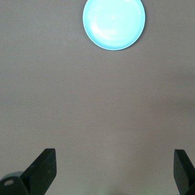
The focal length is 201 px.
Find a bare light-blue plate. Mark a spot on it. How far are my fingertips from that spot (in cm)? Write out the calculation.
Where the fingertips would meet: pixel (114, 160), depth: about 16.4 cm
Bare light-blue plate: pixel (113, 17), depth: about 60.0 cm
Ahead = object depth - fingertip depth = 60.0 - 16.4 = 43.6 cm
Right of the fingertips: about -2.9 cm
Down from the fingertips: about -26.4 cm
Distance = sqrt(ahead^2 + right^2 + down^2) = sqrt(43.6^2 + (-2.9)^2 + (-26.4)^2) = 51.1 cm
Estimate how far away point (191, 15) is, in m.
0.594
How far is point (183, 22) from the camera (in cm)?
59.8
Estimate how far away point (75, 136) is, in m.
0.686
